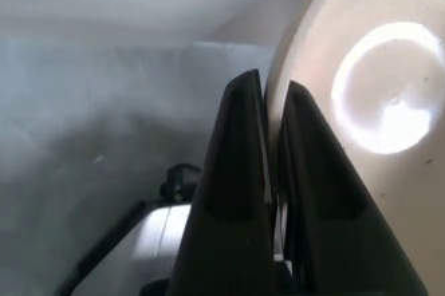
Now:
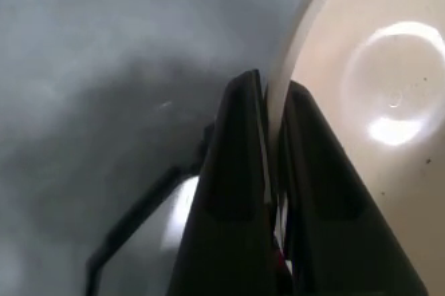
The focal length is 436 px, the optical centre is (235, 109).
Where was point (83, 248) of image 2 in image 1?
[41, 287]
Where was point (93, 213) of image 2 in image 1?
[53, 253]
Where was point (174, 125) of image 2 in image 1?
[134, 171]
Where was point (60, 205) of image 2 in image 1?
[23, 244]
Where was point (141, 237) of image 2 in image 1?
[110, 263]
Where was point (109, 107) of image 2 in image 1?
[76, 154]
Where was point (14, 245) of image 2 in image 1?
out of view
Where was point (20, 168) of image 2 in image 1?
out of view
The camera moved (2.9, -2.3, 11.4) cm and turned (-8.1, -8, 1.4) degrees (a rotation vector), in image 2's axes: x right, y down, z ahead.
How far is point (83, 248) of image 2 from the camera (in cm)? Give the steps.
Same point in image 1: (41, 287)
Lens distortion: small
With the camera's turn undone = (41, 287) rotated by (8.1, 8, -1.4) degrees = (120, 215)
Parallax in x = 120 - 83 = 37 px
Pixels from centre = 120 - 235 = -115 px
Depth = (focal length × move right - pixels from centre × move ahead) / parallax = (436 × 2.9 - (-115) × 11.4) / 37 = (1264.4 - (-1311)) / 37 = 2575.4 / 37 = 69.6 cm
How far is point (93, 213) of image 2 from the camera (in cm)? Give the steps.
Same point in image 1: (53, 253)
Lens distortion: small
With the camera's turn undone = (53, 253) rotated by (8.1, 8, -1.4) degrees = (128, 186)
Parallax in x = 128 - 93 = 35 px
Pixels from centre = 128 - 235 = -107 px
Depth = (focal length × move right - pixels from centre × move ahead) / parallax = (436 × 2.9 - (-107) × 11.4) / 35 = (1264.4 - (-1219.8)) / 35 = 2484.2 / 35 = 71.0 cm
